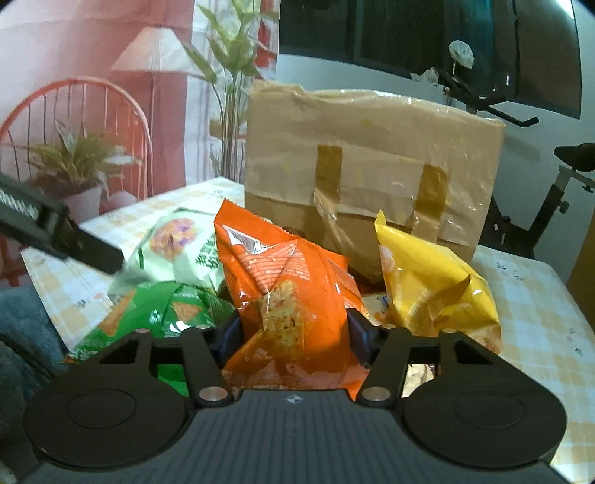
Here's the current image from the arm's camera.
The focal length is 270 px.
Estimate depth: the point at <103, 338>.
13.7 cm
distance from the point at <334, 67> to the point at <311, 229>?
118.7 cm
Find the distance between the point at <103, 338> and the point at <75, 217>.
49.1 cm
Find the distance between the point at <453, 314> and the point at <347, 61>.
147.9 cm
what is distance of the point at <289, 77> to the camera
110.1 cm
